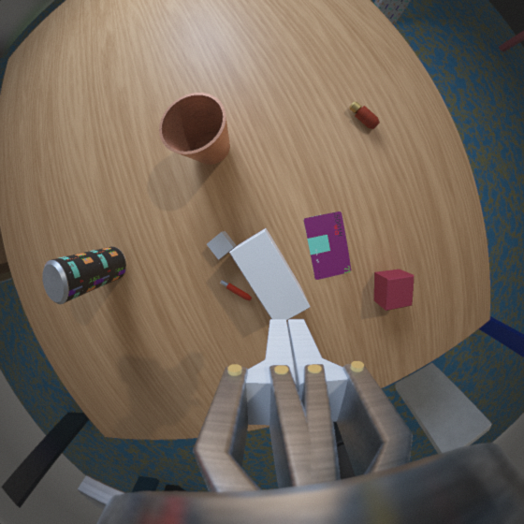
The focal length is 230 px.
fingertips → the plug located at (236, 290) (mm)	197
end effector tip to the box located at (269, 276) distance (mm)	114
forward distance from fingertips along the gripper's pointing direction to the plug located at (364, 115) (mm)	176
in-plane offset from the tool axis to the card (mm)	71 to the right, then 29 up
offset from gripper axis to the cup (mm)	102 to the left, then 185 up
